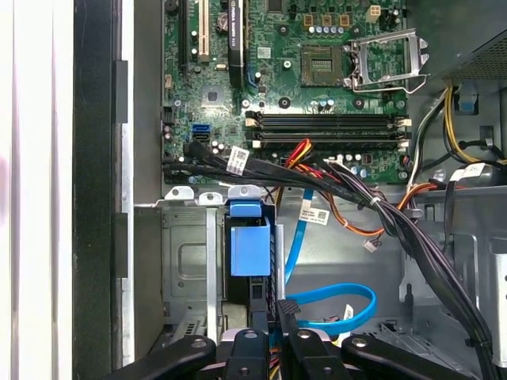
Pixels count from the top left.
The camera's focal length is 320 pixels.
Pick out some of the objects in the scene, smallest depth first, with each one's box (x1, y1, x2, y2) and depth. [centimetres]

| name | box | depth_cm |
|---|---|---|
| blue plastic latch | [230, 200, 261, 218] | 16.5 |
| blue plastic latch | [231, 218, 271, 276] | 16.7 |
| black cable bundle | [164, 142, 507, 380] | 20.8 |
| yellow power cable | [444, 88, 507, 164] | 29.6 |
| green motherboard | [162, 0, 406, 184] | 31.4 |
| blue plastic latch | [458, 81, 478, 115] | 32.9 |

